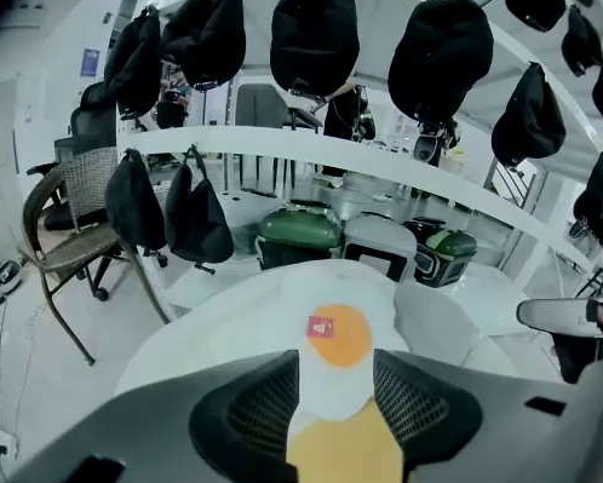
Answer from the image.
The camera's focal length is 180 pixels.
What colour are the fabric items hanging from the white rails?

Black

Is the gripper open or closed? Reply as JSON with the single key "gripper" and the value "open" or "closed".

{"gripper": "open"}

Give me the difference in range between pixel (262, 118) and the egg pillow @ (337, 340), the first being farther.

Pixel (262, 118) sits 981 mm further back.

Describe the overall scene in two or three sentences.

A gripper points at a white surface where there is a shape like a fried egg, with a small red tag on its yolk. Behind it are several rounded containers with green or grey tops, and many black fabric items hang from white curved rails. A brown woven armchair stands on the pale floor to the left.

